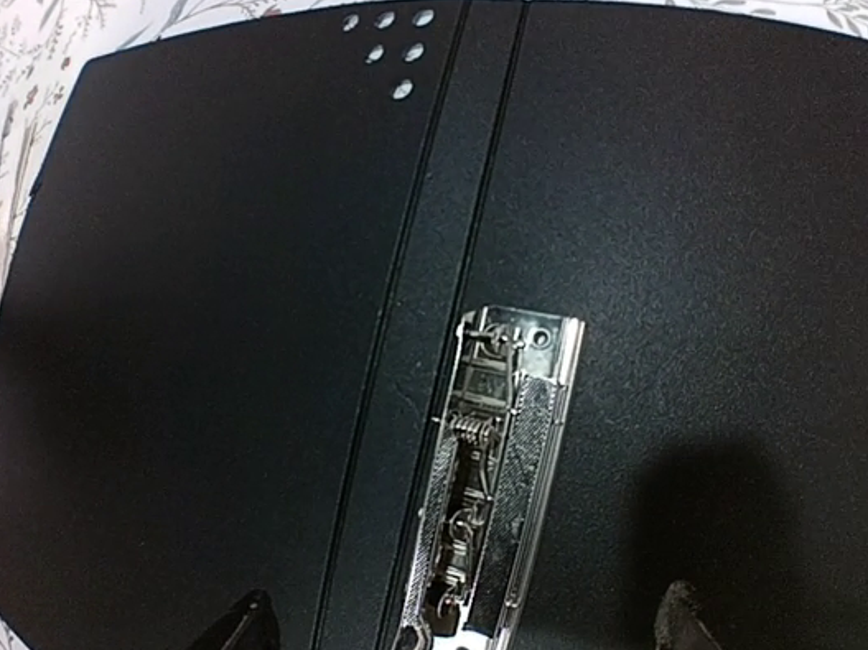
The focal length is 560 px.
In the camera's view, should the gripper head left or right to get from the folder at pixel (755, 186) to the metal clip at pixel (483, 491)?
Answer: Left
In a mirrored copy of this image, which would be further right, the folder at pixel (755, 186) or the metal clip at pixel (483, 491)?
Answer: The metal clip
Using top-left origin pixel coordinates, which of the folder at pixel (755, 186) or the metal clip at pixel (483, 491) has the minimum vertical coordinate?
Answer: The folder
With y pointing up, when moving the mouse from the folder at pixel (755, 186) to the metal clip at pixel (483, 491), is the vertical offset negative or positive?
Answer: Negative
